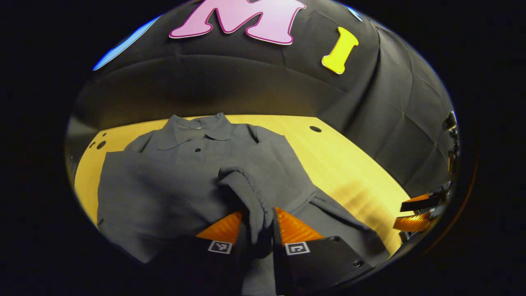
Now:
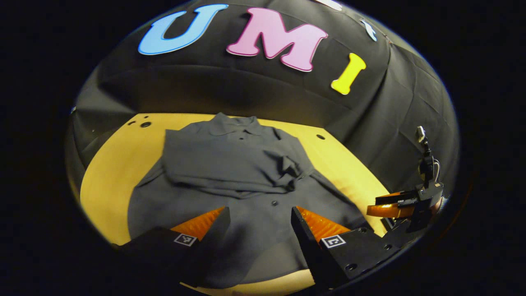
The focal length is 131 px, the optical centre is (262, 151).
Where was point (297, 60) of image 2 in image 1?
[270, 31]
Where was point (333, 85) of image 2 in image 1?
[324, 62]
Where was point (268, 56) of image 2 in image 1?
[227, 30]
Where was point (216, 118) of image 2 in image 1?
[168, 123]
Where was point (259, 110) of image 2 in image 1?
[230, 103]
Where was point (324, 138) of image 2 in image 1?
[319, 130]
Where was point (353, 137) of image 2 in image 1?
[352, 126]
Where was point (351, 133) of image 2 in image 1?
[350, 122]
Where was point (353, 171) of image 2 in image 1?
[363, 174]
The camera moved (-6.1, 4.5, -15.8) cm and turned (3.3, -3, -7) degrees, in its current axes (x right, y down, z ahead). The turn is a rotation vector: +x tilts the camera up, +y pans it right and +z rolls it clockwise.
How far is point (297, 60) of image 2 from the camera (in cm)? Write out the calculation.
Match in image 1: (270, 31)
Lens distortion: too large to triangulate
Depth ≈ 38.9 cm
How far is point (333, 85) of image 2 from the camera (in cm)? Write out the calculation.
Match in image 1: (324, 62)
Lens distortion: too large to triangulate
Depth ≈ 50.7 cm
